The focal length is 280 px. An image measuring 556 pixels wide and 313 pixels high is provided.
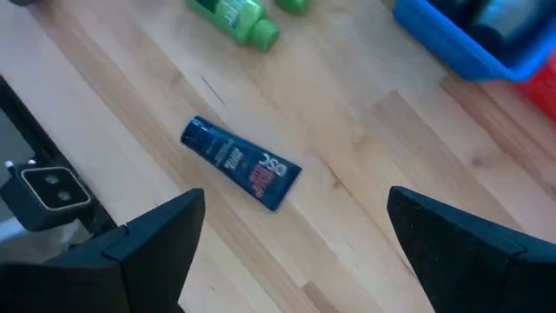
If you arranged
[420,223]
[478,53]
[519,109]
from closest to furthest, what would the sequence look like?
1. [420,223]
2. [478,53]
3. [519,109]

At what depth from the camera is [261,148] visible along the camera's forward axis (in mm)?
244

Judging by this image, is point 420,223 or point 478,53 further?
point 478,53

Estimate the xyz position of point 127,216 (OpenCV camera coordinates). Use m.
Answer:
(-0.141, 0.055, 0.264)

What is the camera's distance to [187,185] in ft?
0.853

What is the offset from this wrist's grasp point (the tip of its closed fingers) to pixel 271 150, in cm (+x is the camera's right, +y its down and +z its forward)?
(-1.6, -2.4, 14.5)

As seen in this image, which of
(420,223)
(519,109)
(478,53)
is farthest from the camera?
(519,109)

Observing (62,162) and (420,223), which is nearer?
(420,223)

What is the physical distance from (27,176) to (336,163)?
0.250 meters

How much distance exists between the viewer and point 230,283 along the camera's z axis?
10.05 inches

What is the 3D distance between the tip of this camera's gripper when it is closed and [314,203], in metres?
0.145

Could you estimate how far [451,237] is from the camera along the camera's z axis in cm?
7.5

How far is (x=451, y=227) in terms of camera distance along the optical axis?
0.074 meters

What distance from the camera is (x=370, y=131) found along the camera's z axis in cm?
24.8

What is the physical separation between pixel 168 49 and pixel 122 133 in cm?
9.1

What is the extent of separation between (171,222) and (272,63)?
8.15 inches

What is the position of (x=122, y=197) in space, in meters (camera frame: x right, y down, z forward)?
(-0.146, 0.038, 0.265)

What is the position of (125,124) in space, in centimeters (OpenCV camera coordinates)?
(-14.4, -3.1, 26.6)

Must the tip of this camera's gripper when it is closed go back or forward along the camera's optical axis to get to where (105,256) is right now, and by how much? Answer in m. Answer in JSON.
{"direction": "back", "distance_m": 0.051}

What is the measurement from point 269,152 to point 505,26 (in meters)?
0.193

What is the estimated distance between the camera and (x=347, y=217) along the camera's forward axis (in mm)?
248

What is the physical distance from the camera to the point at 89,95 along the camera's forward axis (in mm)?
270

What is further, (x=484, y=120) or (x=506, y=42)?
(x=484, y=120)

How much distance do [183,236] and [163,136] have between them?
7.79 inches

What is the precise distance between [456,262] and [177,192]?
23.3 cm

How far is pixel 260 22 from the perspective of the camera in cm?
23.7

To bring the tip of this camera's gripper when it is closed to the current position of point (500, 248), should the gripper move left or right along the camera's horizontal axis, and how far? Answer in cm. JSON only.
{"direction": "right", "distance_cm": 3.8}
